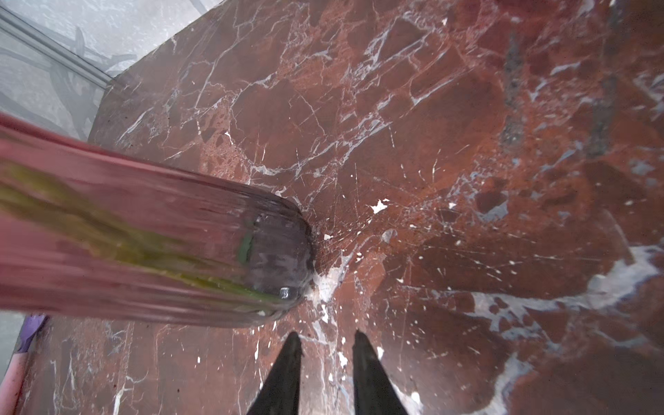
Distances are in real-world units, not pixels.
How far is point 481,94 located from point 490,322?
0.494ft

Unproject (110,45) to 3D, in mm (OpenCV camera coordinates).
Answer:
(-509, -368, 558)

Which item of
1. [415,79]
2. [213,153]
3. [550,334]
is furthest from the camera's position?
[213,153]

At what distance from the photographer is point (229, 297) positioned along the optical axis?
135mm

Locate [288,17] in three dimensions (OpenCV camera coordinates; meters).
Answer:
(-0.047, -0.242, 0.316)

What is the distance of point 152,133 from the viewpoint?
1.350 feet

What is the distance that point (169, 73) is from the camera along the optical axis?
1.464 ft

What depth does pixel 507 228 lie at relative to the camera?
0.484 feet

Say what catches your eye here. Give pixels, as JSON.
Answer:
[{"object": "brown glass vase", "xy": [161, 251]}]

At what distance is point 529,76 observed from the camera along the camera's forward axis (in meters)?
0.165

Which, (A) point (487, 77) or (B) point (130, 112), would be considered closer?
(A) point (487, 77)

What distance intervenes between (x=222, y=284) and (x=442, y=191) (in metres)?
0.157

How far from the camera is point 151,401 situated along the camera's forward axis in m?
0.247

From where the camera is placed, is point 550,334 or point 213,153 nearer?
point 550,334

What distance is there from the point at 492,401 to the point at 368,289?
8.8 cm

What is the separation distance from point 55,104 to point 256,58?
608mm

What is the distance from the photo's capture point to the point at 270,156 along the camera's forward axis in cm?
26.2

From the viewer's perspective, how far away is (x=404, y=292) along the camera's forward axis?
16.5cm
